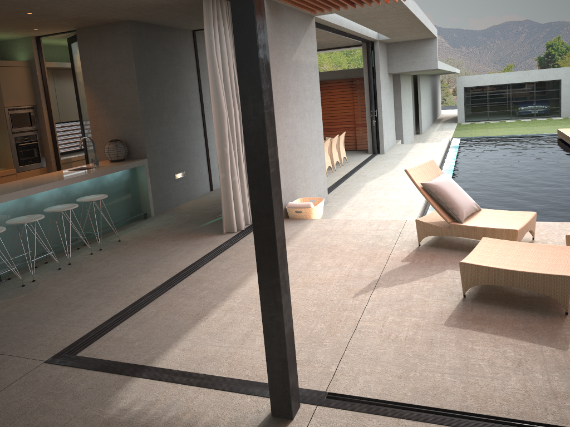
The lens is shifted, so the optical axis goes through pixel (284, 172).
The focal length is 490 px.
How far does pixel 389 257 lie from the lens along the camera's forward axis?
4.96m

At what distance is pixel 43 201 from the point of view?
19.3 feet

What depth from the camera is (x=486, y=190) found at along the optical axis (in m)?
8.83

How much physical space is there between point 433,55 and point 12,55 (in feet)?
37.3

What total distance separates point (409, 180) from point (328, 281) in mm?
6264

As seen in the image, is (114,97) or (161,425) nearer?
(161,425)

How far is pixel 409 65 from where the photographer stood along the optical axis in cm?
1516

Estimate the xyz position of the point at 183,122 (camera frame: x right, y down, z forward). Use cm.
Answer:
(-175, -85, 845)

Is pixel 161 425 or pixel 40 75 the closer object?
pixel 161 425

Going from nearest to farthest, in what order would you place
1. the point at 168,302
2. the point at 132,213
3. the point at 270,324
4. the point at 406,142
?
the point at 270,324
the point at 168,302
the point at 132,213
the point at 406,142

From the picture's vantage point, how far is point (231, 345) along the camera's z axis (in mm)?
3479

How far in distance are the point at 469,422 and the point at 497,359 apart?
0.69 meters

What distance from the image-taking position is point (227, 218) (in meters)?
6.27

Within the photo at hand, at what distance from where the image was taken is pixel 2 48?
26.7 feet

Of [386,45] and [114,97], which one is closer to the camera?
[114,97]

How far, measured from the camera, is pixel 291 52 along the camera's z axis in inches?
287

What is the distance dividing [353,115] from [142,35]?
12.7m

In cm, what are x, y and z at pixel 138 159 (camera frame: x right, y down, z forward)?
(-222, -19, 745)

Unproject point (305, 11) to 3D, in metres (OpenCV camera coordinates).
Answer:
(0.33, -2.56, 7.85)

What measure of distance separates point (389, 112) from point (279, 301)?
45.0 feet

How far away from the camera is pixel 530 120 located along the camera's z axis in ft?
90.8

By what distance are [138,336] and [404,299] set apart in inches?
82.7

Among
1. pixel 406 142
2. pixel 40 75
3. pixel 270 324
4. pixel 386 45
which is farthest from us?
pixel 406 142
